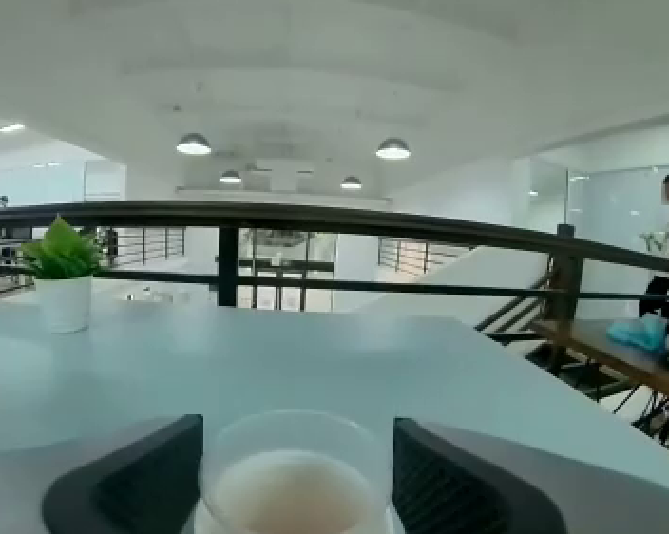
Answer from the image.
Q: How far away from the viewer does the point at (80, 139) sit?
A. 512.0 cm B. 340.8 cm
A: B. 340.8 cm
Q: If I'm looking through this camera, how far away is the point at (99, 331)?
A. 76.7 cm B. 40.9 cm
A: B. 40.9 cm
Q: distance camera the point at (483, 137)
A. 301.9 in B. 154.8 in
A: B. 154.8 in
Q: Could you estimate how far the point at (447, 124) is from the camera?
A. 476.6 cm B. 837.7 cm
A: A. 476.6 cm
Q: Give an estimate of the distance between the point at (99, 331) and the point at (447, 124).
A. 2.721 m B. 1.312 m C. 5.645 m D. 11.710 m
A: C. 5.645 m
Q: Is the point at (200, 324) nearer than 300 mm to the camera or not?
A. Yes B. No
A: B. No
